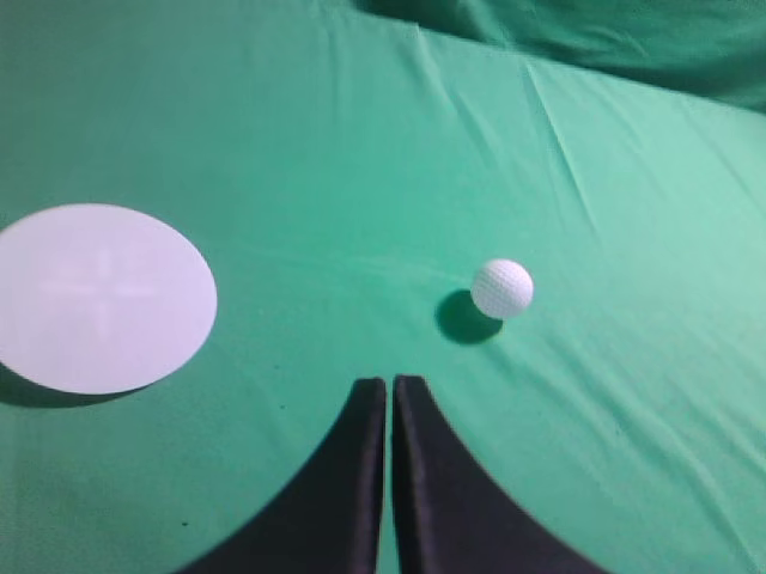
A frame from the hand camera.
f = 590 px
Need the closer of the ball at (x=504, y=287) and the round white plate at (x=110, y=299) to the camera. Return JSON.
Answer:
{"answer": "round white plate"}
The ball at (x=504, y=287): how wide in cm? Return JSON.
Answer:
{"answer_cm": 3.9}
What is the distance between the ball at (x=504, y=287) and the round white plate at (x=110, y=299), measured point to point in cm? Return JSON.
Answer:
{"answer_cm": 23.2}
